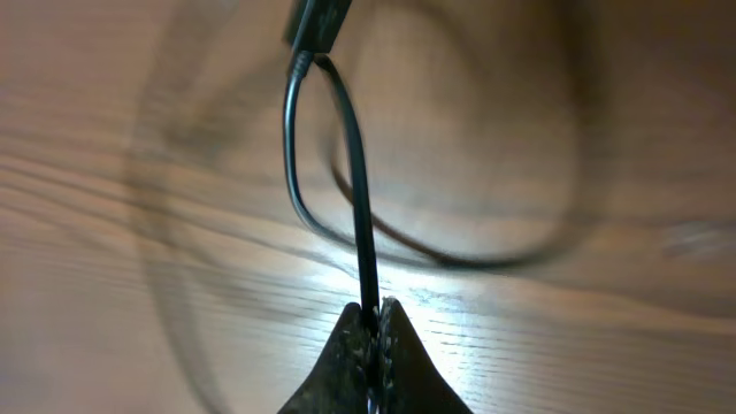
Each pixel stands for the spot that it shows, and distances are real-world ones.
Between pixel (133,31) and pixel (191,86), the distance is 1.6 inches.
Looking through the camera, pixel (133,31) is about 7.1 inches away.
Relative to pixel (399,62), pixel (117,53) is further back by 1.4 inches.
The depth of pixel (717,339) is 5.8 inches.
